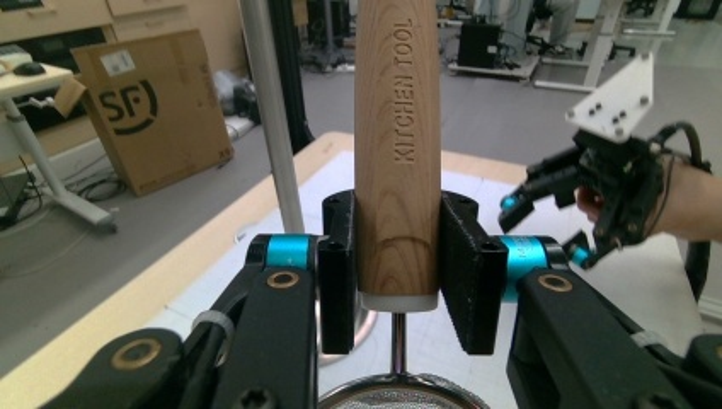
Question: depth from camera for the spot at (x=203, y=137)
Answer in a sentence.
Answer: The range from the camera to the spot at (x=203, y=137) is 185.5 centimeters.

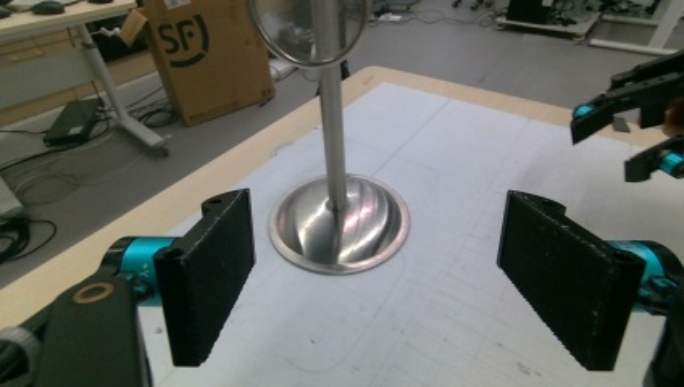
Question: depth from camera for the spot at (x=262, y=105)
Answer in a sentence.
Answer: The range from the camera to the spot at (x=262, y=105) is 196.5 centimeters.

